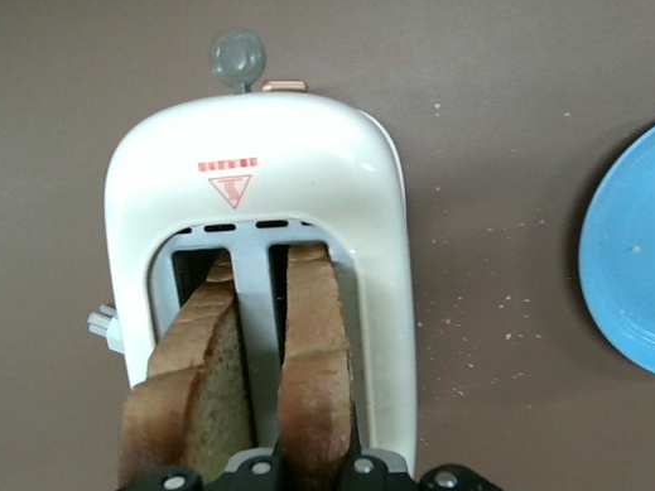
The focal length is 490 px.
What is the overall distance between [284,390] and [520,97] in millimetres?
275

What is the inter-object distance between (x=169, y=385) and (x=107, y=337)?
24.1 cm

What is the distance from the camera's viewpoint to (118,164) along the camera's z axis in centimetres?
20.4

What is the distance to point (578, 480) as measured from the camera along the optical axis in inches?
15.03

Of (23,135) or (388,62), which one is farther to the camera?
(23,135)

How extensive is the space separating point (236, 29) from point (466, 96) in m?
0.16

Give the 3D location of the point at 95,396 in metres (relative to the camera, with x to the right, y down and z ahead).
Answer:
(-0.191, 0.125, 0.411)

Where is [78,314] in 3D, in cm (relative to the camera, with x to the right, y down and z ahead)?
(-19.7, 5.5, 39.7)

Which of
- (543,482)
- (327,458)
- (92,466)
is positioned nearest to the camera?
(327,458)

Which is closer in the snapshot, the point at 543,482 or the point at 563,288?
the point at 563,288

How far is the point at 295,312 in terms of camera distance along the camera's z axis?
6.71 inches

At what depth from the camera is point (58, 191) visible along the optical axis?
1.232 feet

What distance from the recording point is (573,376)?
364mm

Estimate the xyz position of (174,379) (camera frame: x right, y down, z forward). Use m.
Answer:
(-0.049, 0.043, 0.161)

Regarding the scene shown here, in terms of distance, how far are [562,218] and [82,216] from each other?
354 mm

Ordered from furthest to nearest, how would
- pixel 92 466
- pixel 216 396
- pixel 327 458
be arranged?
1. pixel 92 466
2. pixel 216 396
3. pixel 327 458

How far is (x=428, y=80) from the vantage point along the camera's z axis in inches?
12.98

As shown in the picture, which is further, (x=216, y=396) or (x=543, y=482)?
(x=543, y=482)

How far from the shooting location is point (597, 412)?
1.207 feet

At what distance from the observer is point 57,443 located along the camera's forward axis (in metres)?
0.42

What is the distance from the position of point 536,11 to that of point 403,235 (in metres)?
0.21

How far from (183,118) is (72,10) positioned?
0.22m

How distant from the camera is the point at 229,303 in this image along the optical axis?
8.04 inches
